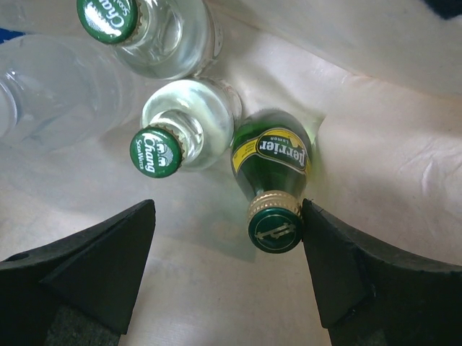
**How far must the fingertips go to be at the beverage bottle at pixel (x=190, y=117)?
A: 16mm
B: 60mm
C: 39mm
D: 25mm**
B

**How far does the arm still need to advance before the fingertips are even with the green Perrier bottle at pixel (x=271, y=144)?
A: 35mm
B: 101mm
C: 50mm
D: 71mm**
C

**hand lined up w/ the green Perrier bottle at pixel (x=271, y=144) to within 10mm?
A: Yes
B: No**
B

